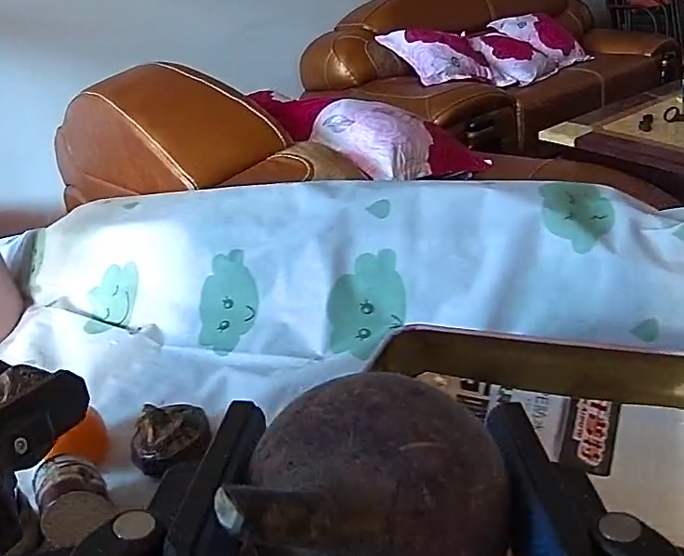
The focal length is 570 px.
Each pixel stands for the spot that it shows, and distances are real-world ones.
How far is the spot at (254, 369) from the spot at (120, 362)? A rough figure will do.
0.10 metres
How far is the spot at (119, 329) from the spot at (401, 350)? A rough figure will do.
0.21 metres
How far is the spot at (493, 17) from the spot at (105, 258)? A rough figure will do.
2.97 metres
